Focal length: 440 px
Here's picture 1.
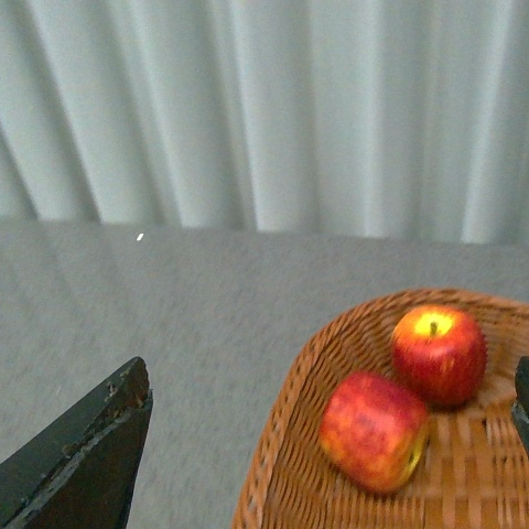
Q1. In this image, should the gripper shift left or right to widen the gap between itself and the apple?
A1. left

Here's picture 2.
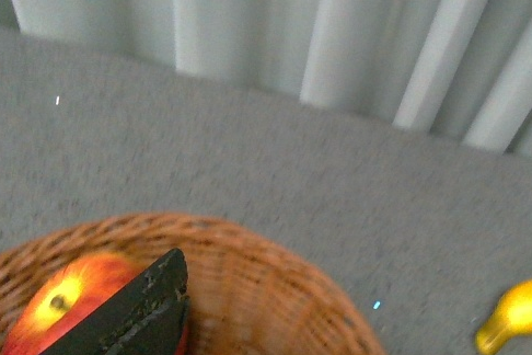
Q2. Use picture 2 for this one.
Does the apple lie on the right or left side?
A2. left

